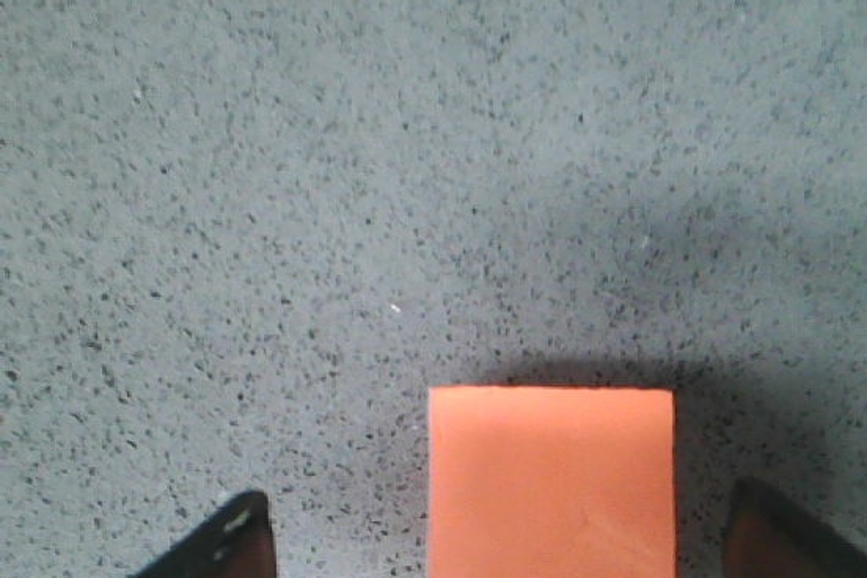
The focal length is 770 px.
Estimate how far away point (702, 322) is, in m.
0.252
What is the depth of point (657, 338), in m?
0.251
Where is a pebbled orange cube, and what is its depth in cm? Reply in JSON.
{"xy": [550, 569], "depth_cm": 17.7}
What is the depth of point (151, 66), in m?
0.264
